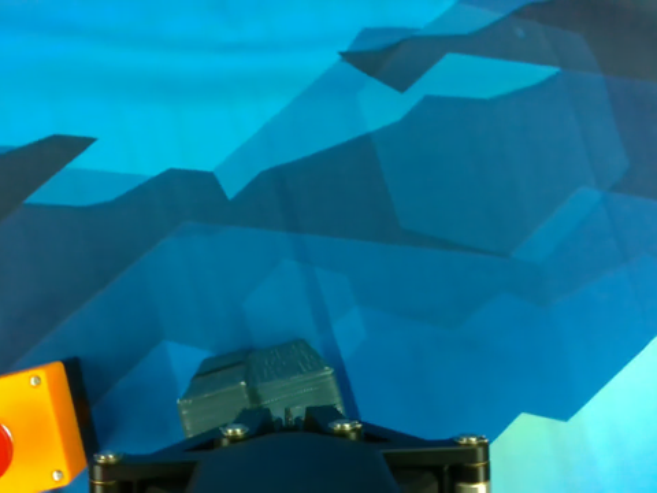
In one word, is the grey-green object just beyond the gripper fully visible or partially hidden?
Partially
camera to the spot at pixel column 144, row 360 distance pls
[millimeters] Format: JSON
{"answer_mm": 438}
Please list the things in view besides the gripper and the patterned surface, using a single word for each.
Button, block
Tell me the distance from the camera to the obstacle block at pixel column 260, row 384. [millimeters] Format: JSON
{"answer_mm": 296}
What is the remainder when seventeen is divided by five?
The remainder is two.
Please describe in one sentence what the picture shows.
The picture shows a surface with a blue geometric pattern, on which an orange box with a red button and a grey-green object lie near a dark gripper at the bottom edge.
